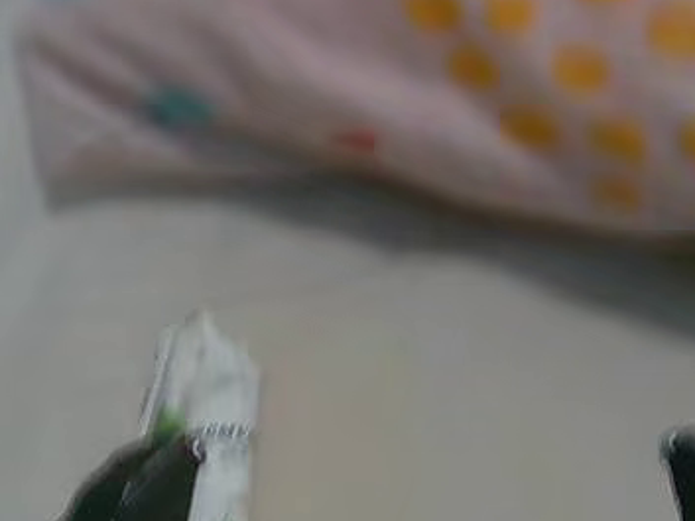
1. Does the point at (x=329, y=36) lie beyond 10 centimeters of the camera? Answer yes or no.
Yes
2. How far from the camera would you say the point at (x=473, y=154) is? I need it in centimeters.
About 23.0 centimeters.
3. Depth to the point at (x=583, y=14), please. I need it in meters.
Estimated at 0.201 meters.
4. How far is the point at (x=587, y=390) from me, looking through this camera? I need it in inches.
That's 9.4 inches.
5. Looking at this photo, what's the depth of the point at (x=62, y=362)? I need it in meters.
0.287 meters, roughly.
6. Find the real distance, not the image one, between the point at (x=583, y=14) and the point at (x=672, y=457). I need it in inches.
Best guess: 5.1 inches.
